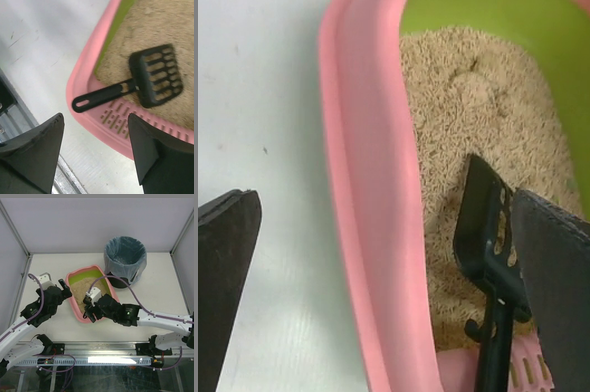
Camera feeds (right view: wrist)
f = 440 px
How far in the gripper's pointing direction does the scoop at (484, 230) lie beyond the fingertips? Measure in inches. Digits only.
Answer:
2.7
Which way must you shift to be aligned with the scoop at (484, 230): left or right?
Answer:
right
